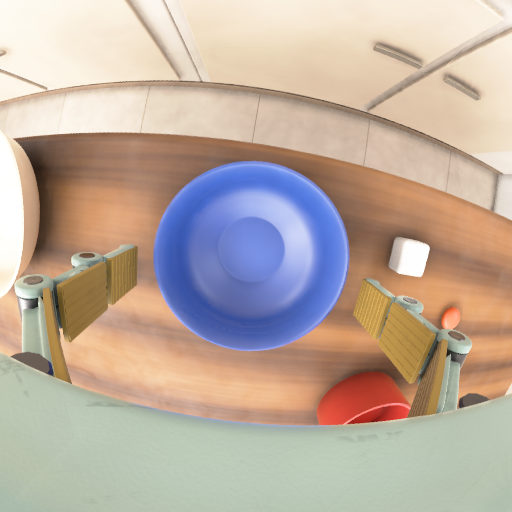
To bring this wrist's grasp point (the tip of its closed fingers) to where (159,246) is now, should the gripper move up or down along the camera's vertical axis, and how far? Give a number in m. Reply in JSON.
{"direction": "up", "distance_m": 0.026}

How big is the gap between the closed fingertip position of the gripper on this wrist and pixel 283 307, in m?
0.036

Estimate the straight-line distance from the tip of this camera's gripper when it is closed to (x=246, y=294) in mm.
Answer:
20

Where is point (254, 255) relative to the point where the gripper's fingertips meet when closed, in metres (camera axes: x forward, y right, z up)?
(0.013, 0.004, 0.021)

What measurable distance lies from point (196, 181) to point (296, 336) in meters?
0.125

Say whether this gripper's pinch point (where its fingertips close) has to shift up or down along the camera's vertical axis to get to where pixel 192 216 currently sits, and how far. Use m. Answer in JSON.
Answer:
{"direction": "up", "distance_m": 0.049}

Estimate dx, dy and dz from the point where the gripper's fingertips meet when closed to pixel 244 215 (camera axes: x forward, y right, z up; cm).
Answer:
(0.5, -0.4, 5.1)

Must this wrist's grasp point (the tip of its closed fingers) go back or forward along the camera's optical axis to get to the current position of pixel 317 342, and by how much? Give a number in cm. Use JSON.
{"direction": "forward", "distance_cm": 4.3}

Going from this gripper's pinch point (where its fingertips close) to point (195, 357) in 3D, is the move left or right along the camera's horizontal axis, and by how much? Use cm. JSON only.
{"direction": "left", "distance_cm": 5.4}

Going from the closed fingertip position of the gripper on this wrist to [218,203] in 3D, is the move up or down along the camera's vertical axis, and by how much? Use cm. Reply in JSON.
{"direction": "up", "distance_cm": 5.9}

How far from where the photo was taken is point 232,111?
0.906m

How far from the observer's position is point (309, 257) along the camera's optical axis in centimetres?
20.4

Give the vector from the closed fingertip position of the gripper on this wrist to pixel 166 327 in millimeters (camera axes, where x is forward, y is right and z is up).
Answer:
(36, -79, -47)

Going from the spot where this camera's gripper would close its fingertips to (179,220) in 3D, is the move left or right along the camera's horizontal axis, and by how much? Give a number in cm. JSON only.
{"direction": "left", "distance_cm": 4.7}

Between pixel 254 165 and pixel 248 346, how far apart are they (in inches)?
4.86

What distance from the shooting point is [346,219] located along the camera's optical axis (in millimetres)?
214

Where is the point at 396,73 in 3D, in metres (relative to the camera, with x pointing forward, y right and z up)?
(0.490, 0.350, 0.455)

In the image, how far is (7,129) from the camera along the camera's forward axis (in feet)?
2.789

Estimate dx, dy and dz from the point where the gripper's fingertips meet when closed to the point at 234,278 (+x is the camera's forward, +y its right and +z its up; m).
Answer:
(0.017, -0.013, 0.002)

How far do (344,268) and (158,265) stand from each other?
0.405 feet
